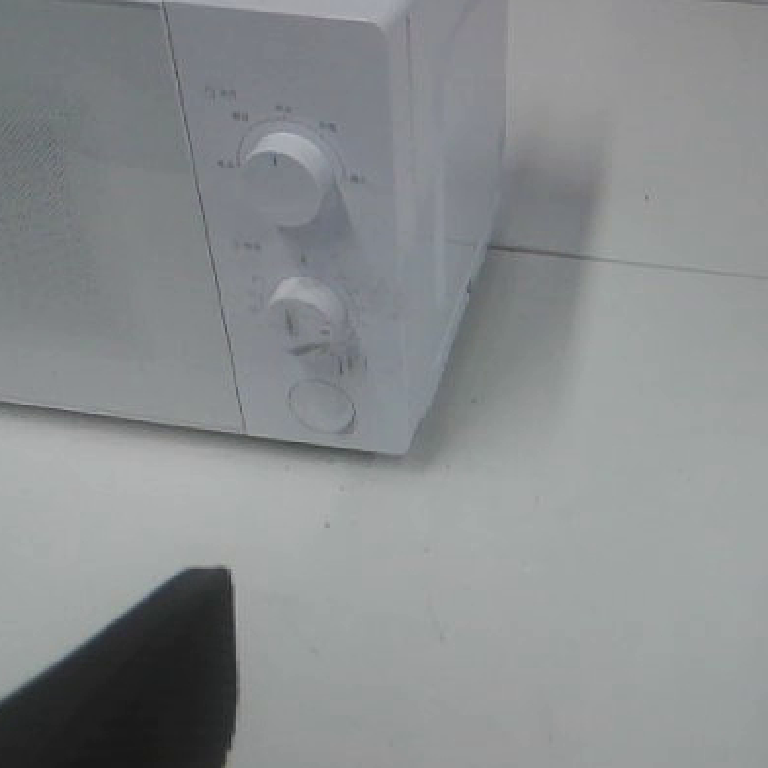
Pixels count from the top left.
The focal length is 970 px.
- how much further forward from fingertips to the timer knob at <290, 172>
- About 32.1 centimeters.
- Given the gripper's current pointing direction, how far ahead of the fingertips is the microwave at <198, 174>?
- About 34.9 centimeters.
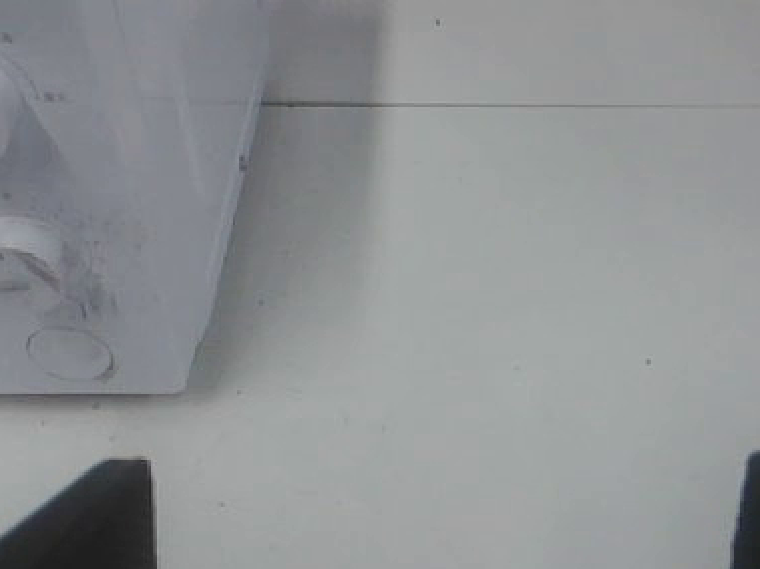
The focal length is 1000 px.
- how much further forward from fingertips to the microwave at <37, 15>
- About 23.4 centimeters.
